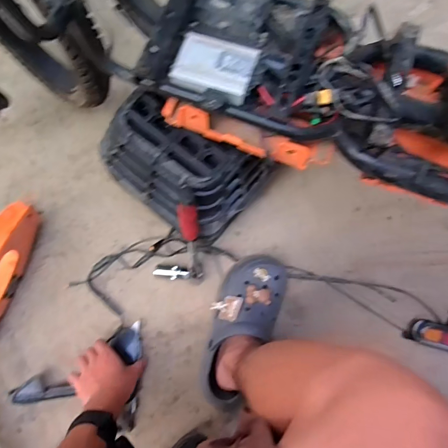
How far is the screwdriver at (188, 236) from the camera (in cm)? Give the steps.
Edge pixels: (182, 185), (196, 281)
Actual size across the line of sight ≈ 15.8 cm
Size in the image = √((196 − 182)² + (281 − 185)²) = 97 px
Focal length ≈ 360 px
Distance = focal length × actual size / size in the image = 360 × 15.8 / 97 = 58.6 cm
